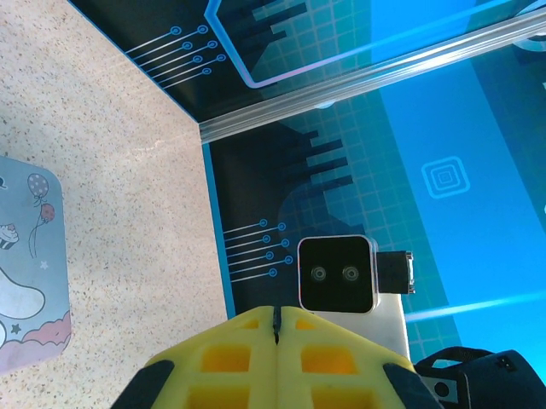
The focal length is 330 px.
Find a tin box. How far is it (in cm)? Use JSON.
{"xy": [26, 281], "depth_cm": 20.2}
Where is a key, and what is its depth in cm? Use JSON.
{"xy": [275, 320], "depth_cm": 8.1}
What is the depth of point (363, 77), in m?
0.724
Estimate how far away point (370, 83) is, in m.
0.724
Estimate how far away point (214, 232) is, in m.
0.690
